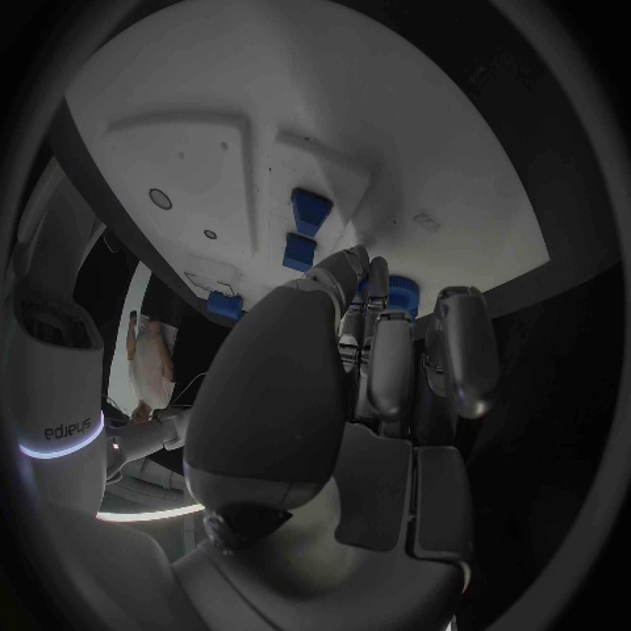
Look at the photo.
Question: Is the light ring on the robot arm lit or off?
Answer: The light ring is lit.

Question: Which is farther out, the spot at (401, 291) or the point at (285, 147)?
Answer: The spot at (401, 291)

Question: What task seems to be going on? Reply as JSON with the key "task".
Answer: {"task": "robot hand handling blue pieces on a white surface"}

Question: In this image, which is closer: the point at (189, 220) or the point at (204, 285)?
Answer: The point at (189, 220)

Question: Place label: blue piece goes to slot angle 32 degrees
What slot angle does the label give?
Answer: The label gives a slot angle of 32 degrees.

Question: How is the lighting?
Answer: Dim, with dark edges

